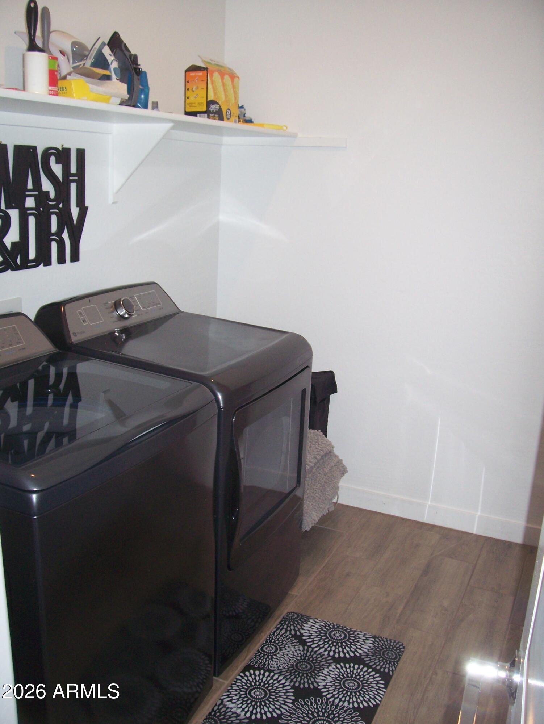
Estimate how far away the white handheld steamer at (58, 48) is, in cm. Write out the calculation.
Opposite edges: (15, 31), (63, 76)
Actual size parallel to the image plane ≈ 20.6 cm
Apparent size = √((63 − 15)² + (76 − 31)²) = 66 px
Focal length ≈ 710 px
Depth = focal length × actual size / apparent size = 710 × 20.6 / 66 = 221.6 cm
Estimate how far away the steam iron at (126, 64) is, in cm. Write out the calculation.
Opposite edges: (117, 32), (134, 107)
Actual size parallel to the image plane ≈ 24.3 cm
Apparent size = √((134 − 117)² + (107 − 32)²) = 77 px
Depth = focal length × actual size / apparent size = 710 × 24.3 / 77 = 224.1 cm
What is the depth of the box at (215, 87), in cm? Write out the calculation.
Opposite edges: (211, 61), (211, 119)
Actual size parallel to the image plane ≈ 20.8 cm
Apparent size = 119 − 61 = 58 px
Depth = focal length × actual size / apparent size = 710 × 20.8 / 58 = 254.6 cm
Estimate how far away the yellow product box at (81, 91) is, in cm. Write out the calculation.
Opposite edges: (58, 88), (110, 97)
Actual size parallel to the image plane ≈ 14.6 cm
Apparent size = √((110 − 58)² + (97 − 88)²) = 53 px
Depth = focal length × actual size / apparent size = 710 × 14.6 / 53 = 195.6 cm
